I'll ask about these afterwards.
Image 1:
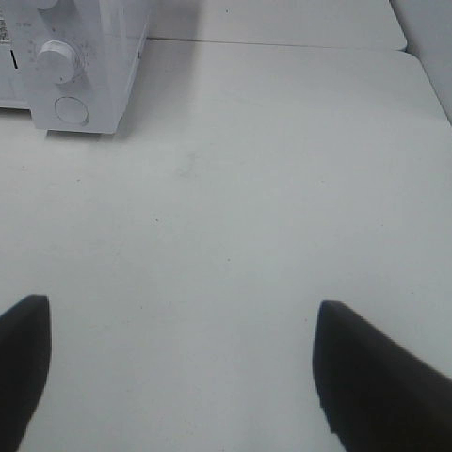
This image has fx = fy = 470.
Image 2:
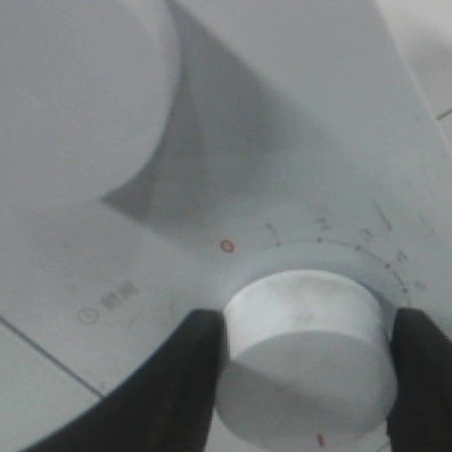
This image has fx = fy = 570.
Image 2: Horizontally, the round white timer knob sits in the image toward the right.
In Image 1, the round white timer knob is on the left.
